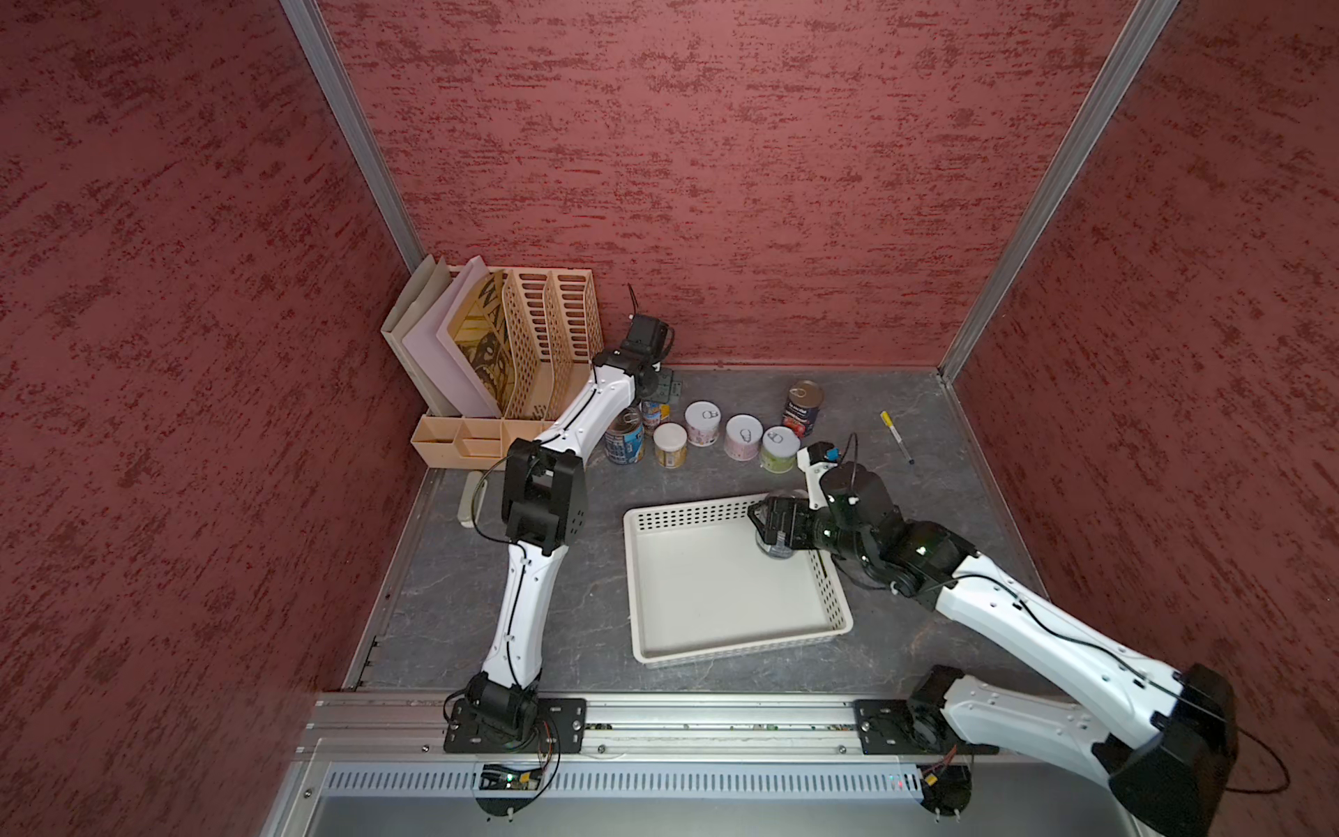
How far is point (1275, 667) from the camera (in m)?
0.577
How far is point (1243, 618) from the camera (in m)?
0.610
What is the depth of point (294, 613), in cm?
72.5
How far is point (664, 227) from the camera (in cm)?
97.8
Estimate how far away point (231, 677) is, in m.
0.629
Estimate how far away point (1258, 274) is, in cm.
59.8
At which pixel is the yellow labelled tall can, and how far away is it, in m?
(657, 411), 1.041 m
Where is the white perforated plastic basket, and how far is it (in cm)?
(702, 584), 90.1 cm
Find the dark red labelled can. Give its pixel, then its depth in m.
(805, 395), 1.039 m
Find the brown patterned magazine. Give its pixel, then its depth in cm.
(479, 328), 98.4 cm
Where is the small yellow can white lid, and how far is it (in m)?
(670, 439), 1.013 m
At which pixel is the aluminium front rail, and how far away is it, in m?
(624, 732), 0.763 m
